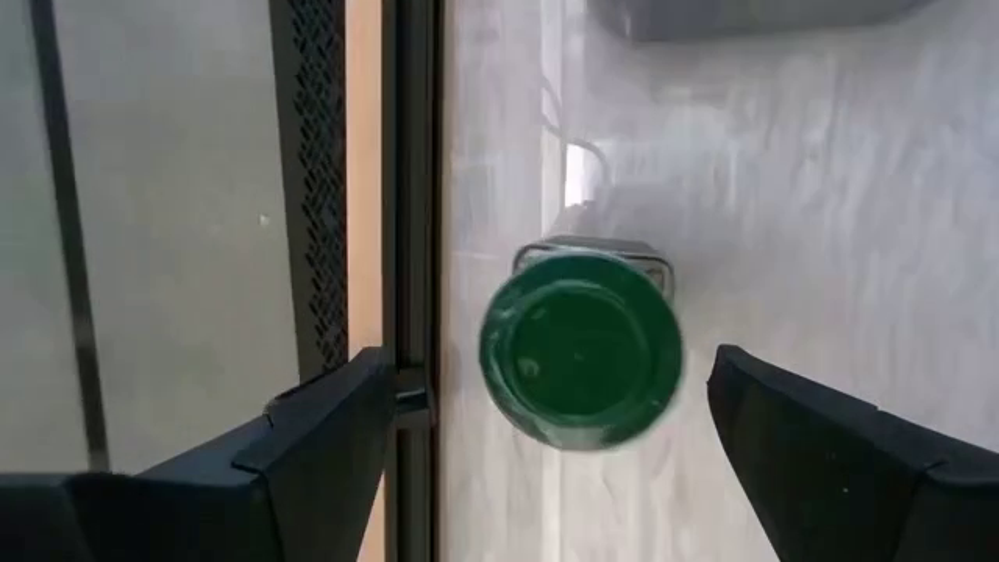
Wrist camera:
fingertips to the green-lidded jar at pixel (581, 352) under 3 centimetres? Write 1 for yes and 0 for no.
1

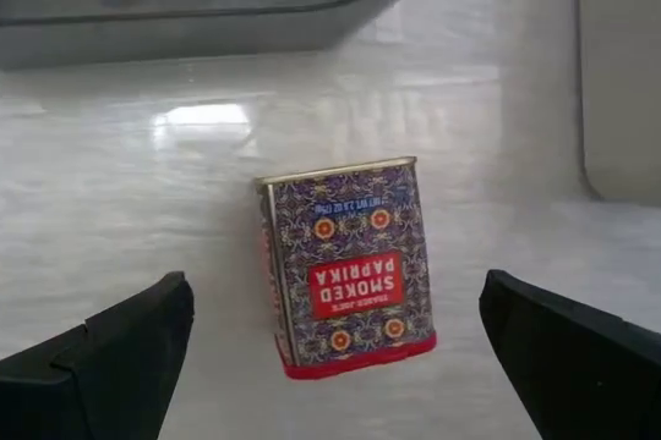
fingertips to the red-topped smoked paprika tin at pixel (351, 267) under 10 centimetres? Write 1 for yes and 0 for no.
1

